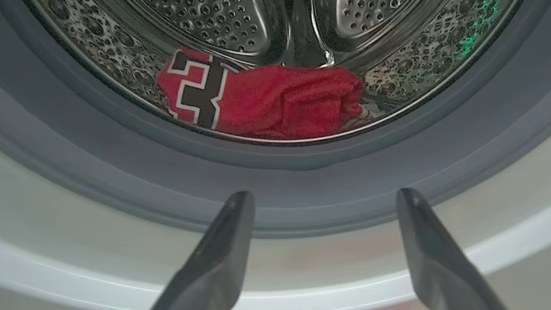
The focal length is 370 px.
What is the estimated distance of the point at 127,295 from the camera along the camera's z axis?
251 millimetres

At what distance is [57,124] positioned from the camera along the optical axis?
0.18 metres

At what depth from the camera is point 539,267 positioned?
0.749 feet

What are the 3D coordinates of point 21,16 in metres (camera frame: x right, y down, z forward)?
(-0.122, -0.067, 0.188)

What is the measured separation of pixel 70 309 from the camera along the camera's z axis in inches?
9.57

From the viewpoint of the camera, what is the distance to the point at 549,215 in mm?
211

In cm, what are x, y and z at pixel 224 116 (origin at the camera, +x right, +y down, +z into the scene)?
(-3.3, -2.5, 25.0)

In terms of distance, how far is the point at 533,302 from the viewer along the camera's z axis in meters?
0.26

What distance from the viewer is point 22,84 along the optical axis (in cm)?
17.7

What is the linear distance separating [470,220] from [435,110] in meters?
0.08

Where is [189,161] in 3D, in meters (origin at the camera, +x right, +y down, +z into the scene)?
(-0.052, 0.004, 0.230)

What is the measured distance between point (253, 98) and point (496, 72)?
15.7 centimetres

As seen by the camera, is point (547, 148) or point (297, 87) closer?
point (547, 148)

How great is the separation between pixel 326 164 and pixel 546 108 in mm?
135

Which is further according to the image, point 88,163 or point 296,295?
point 296,295

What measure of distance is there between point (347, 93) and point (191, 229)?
0.14 m

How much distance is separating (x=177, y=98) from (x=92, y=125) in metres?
0.05

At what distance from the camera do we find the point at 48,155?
0.606ft

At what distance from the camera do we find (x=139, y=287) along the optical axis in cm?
25.5

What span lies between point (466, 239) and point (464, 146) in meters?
0.07

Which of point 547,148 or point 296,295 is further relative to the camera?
point 296,295
